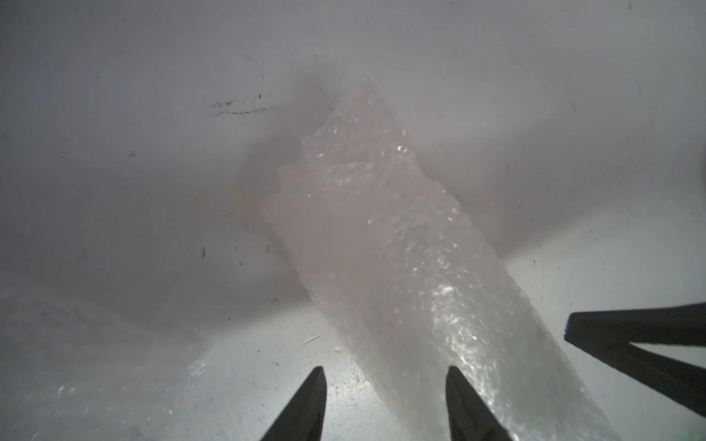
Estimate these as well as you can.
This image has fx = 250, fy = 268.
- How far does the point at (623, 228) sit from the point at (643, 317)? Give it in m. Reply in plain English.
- A string stretched from the point at (643, 317) to the point at (623, 228) would measure 0.197 m.
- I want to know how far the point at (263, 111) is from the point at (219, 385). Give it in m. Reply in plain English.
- As the crow flies, the point at (263, 111) to the point at (219, 385) is 0.154 m.
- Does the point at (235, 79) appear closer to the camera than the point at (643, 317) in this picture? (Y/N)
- N
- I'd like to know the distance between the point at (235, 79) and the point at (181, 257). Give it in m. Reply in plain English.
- The point at (235, 79) and the point at (181, 257) are 0.103 m apart.
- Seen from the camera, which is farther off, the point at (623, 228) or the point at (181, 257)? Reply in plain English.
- Seen from the camera, of the point at (623, 228) and the point at (181, 257) the further one is the point at (623, 228).
